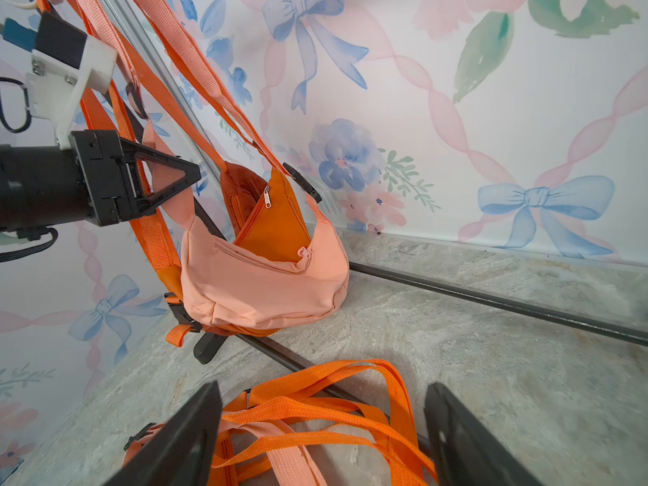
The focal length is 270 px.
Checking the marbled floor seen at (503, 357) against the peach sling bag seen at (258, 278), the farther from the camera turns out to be the peach sling bag.
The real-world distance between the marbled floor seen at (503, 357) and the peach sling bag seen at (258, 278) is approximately 32.9 cm.
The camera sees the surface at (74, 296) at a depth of 55.2 cm.
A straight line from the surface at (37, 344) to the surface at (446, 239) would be 78.6 cm long.
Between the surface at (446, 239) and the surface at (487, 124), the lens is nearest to the surface at (487, 124).
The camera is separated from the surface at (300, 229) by 46.8 cm.
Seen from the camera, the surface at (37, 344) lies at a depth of 51.9 cm.
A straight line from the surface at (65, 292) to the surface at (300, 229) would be 48.6 cm long.
